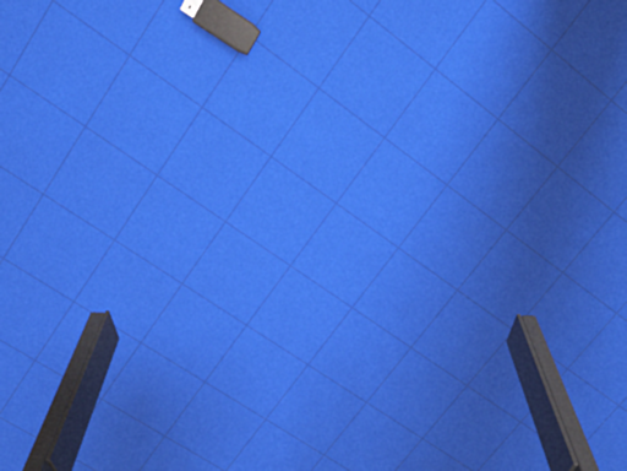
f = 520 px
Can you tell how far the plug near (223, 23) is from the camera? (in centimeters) approx. 30.6 centimeters
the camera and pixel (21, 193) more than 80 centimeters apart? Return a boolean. false
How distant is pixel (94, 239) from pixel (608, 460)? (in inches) approx. 16.0 inches
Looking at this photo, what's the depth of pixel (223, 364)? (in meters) approx. 0.364 meters
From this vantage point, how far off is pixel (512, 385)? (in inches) approx. 14.8 inches
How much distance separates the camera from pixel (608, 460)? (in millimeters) approx. 395 millimeters
